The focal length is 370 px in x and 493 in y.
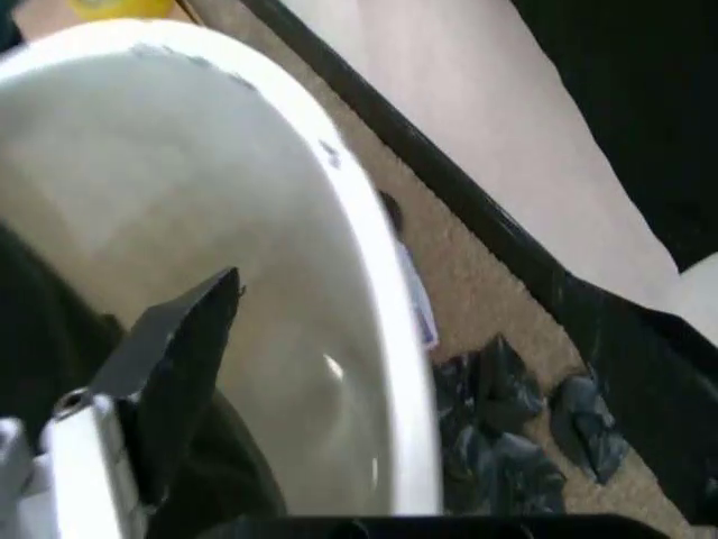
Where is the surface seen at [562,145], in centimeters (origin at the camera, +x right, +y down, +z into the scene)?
(13.4, -5.9, 23.1)

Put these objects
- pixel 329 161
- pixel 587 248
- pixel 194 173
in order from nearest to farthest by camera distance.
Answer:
pixel 329 161
pixel 194 173
pixel 587 248

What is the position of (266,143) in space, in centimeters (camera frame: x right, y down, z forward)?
(-3.5, -3.8, 14.7)

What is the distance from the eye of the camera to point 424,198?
40.4cm

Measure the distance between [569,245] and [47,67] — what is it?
32.5cm

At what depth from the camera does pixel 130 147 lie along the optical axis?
179mm

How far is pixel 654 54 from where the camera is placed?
0.395 feet

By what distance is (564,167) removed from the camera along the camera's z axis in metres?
0.240

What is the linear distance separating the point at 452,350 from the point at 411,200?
0.433ft

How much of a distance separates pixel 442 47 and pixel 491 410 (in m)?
0.233

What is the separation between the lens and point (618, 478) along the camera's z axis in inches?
11.81

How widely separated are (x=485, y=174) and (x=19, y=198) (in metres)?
0.319

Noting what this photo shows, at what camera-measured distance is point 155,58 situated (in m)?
0.144

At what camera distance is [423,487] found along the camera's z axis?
8.6 centimetres

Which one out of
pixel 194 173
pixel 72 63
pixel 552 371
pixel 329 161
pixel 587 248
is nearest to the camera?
pixel 329 161

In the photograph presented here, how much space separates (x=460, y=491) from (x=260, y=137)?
0.282m

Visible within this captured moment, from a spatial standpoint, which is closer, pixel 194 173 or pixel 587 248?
pixel 194 173

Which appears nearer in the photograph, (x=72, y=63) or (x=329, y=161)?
(x=329, y=161)

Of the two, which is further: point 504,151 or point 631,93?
point 504,151

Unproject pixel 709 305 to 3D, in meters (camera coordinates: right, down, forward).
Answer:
(0.212, 0.017, 0.213)

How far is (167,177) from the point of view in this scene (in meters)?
0.191

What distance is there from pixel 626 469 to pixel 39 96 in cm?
43.1

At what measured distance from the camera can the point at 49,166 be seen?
17.9 centimetres
